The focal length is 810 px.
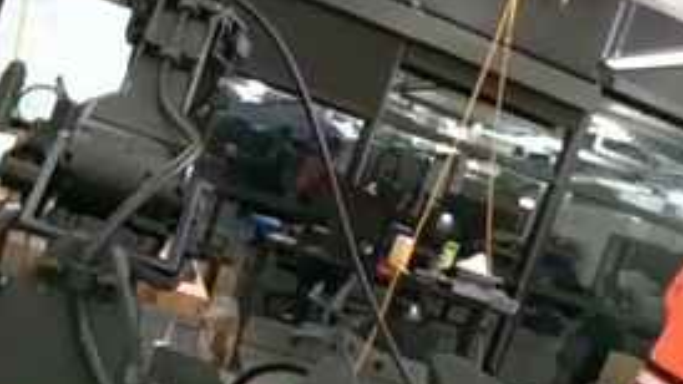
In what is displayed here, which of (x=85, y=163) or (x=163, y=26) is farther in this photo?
(x=163, y=26)

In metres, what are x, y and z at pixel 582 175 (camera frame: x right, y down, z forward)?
(1.396, -0.088, 4.712)

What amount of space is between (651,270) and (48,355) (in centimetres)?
498.0

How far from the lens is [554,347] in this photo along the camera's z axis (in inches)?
187.73

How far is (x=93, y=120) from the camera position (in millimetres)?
403

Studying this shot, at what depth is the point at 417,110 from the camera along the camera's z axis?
14.583 feet

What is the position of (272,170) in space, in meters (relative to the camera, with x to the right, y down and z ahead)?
(-0.364, -0.106, 4.299)

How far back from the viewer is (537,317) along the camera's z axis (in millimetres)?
4724

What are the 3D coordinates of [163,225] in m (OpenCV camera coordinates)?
(-0.088, 0.017, 0.397)

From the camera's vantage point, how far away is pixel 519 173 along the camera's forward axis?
4617mm

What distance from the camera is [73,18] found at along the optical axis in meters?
3.736

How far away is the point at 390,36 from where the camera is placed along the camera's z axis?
172.06 inches

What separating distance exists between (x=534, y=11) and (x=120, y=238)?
14.541ft

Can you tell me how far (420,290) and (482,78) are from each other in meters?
1.249

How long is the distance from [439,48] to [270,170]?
1.129 meters

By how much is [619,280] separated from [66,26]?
3.379 m

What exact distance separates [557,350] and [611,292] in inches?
18.84

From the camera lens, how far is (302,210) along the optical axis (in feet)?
14.191

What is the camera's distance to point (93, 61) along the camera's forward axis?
3762mm
